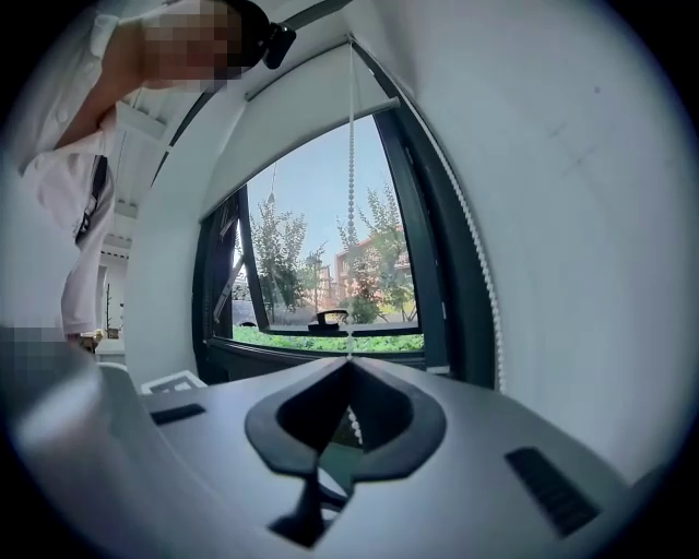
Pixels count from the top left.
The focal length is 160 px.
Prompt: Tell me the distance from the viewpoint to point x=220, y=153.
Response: Roughly 20.5 inches from the viewpoint.

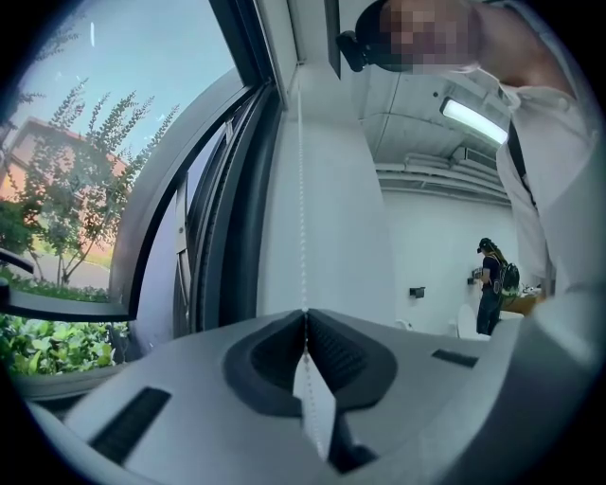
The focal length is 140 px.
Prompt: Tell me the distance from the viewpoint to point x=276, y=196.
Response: Roughly 10.9 inches from the viewpoint.

